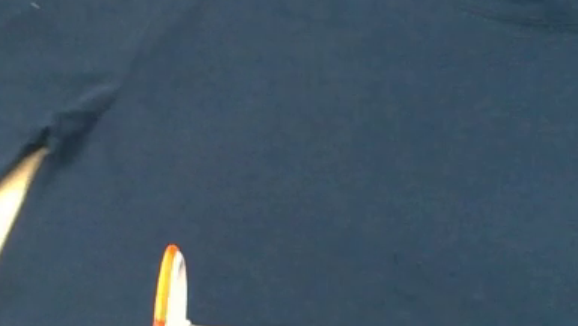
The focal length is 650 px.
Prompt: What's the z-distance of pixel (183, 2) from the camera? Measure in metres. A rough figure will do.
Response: Roughly 0.42 metres.

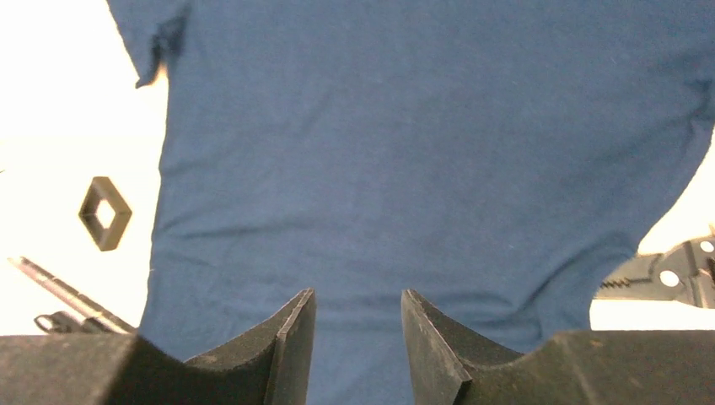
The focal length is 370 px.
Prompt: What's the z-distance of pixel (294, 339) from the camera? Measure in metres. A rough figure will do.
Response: Roughly 0.09 metres.

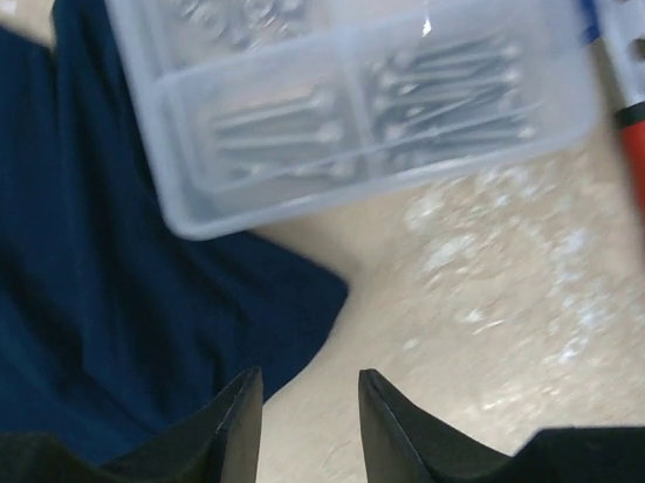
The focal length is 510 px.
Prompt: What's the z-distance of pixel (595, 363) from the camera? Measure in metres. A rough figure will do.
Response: Roughly 0.19 metres.

